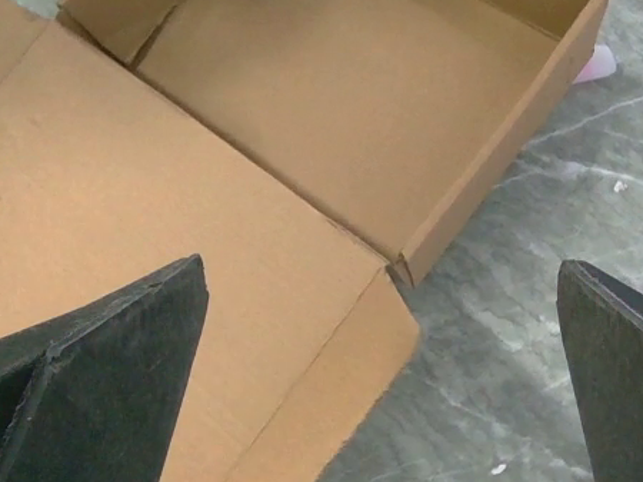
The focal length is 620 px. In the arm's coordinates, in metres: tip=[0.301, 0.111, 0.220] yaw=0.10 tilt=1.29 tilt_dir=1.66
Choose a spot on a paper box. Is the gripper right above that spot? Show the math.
Paper box: pixel (275, 102)
Going straight down, the gripper lands at: (379, 387)
Offset right in the image ~ -0.073 m
Offset up in the image ~ 0.177 m
Image right, in the arm's axes = (cos(yaw), sin(yaw)) = (cos(0.10), sin(0.10)) = (0.995, 0.100)
Image up, in the arm's axes = (-sin(yaw), cos(yaw)) = (-0.100, 0.995)
Move = offset right * image right + offset up * image up = -0.073 * (0.995, 0.100) + 0.177 * (-0.100, 0.995) = (-0.090, 0.169) m
New position = tip + move = (0.301, 0.111) + (-0.090, 0.169) = (0.211, 0.280) m
Distance to move = sqrt((-0.090)**2 + 0.169**2) = 0.191 m
Lined up (within 0.02 m)? 0.191 >= 0.02, so no
